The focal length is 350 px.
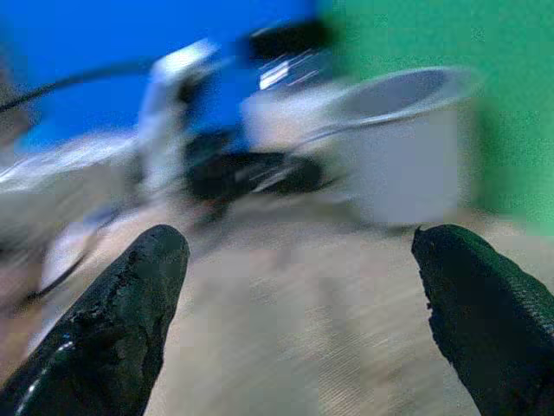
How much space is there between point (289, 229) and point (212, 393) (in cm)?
15.1

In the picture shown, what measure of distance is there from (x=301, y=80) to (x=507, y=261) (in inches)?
11.99

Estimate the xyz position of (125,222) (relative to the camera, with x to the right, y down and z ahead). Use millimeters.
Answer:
(-166, 20, 383)

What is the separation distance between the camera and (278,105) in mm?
371

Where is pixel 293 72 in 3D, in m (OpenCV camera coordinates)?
(0.016, -0.130, 0.345)

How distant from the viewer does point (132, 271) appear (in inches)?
2.86

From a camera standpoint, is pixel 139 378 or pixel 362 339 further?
pixel 362 339

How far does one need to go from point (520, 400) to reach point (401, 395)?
0.127 metres

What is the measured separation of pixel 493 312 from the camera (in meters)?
0.066

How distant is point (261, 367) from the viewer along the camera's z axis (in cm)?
19.9

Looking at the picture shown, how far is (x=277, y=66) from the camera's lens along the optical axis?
35.0 cm

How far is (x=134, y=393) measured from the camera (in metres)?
0.065

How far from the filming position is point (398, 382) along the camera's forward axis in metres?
0.177

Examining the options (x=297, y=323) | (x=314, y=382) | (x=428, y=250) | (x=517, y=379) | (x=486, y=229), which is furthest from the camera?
(x=486, y=229)

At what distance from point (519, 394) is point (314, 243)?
0.748 feet

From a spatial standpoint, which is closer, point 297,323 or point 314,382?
point 314,382

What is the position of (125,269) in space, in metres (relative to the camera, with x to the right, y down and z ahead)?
(-0.031, 0.014, 0.073)

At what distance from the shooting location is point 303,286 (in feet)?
0.818

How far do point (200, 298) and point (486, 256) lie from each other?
0.217 meters

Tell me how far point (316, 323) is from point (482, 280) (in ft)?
0.522

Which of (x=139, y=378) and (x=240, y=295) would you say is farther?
(x=240, y=295)

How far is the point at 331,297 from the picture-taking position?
234 mm

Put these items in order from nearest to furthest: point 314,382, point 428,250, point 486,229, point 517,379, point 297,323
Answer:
1. point 517,379
2. point 428,250
3. point 314,382
4. point 297,323
5. point 486,229
